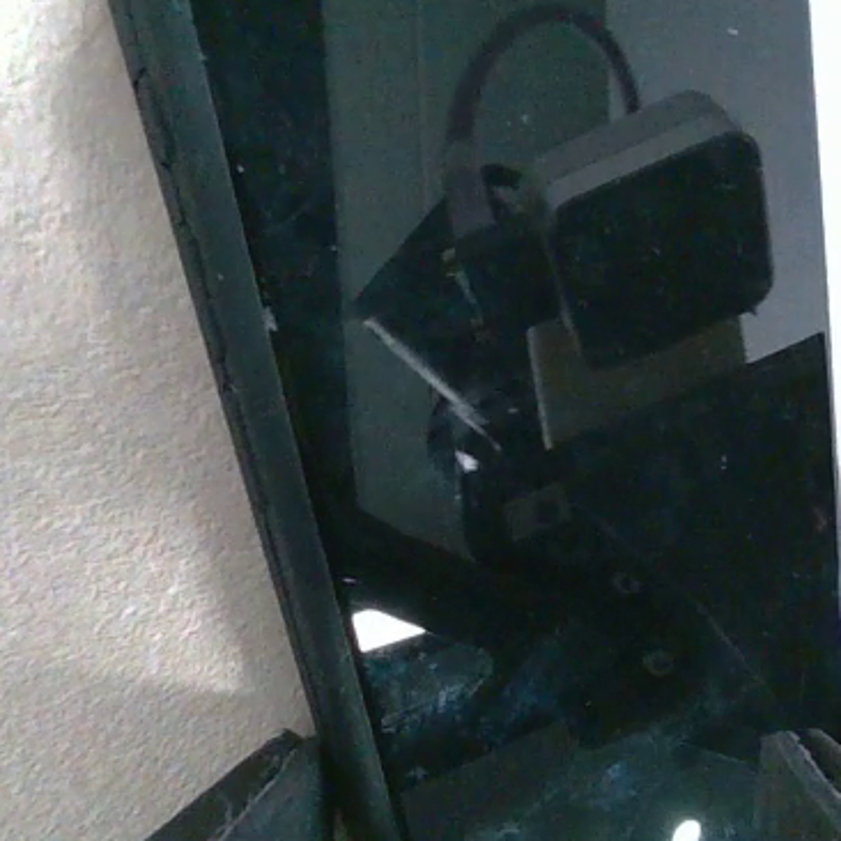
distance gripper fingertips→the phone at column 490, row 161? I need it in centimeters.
Something like 6.4 cm.
